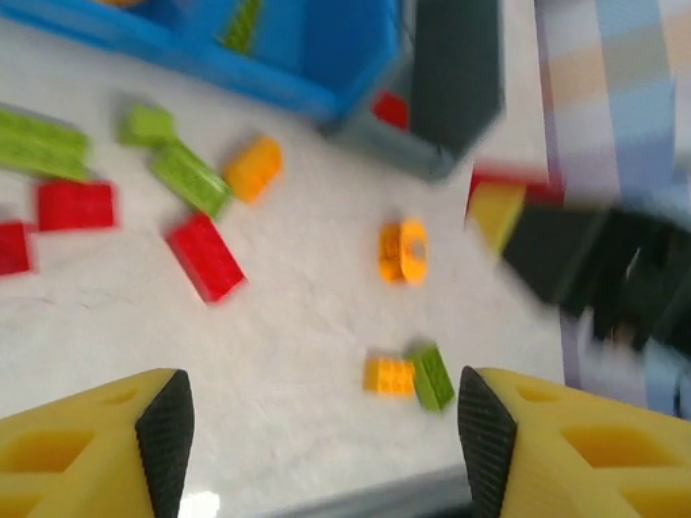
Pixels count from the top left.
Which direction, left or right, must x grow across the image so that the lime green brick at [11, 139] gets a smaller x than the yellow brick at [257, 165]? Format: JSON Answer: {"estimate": "right"}
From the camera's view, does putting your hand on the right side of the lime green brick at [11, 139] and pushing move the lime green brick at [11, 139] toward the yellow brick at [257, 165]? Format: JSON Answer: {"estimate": "no"}
